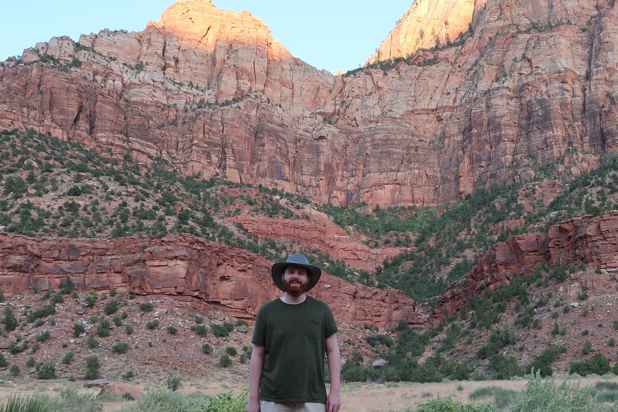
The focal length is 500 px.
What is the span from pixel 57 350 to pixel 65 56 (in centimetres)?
4942

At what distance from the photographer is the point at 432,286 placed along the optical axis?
53.2 m

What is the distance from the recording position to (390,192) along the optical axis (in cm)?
7572

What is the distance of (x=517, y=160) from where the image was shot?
65.4m

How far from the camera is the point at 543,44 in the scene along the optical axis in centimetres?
7266

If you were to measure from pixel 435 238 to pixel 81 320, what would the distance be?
138 ft

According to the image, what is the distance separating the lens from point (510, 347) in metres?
32.0

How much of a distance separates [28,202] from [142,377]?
18.4 metres

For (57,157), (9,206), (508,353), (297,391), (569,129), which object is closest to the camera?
(297,391)

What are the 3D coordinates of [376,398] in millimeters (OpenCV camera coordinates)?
(2454, 6989, 17663)

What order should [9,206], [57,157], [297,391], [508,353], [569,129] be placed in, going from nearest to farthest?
[297,391], [508,353], [9,206], [57,157], [569,129]

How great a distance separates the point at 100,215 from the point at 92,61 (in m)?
39.6

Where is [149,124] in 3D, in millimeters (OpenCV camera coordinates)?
(-20483, -10401, 69623)

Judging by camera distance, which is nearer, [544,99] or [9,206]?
[9,206]

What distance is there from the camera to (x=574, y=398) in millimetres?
5047

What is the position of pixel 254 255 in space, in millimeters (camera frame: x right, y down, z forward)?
(-4486, 4225, 43115)

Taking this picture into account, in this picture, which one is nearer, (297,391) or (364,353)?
(297,391)

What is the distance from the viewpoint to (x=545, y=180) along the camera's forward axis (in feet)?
185

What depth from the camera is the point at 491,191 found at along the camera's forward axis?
62679 millimetres

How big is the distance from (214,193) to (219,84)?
26231 mm

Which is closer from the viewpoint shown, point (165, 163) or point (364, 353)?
point (364, 353)

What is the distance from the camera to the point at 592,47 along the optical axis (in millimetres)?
69303

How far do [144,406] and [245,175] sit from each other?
62.4 m
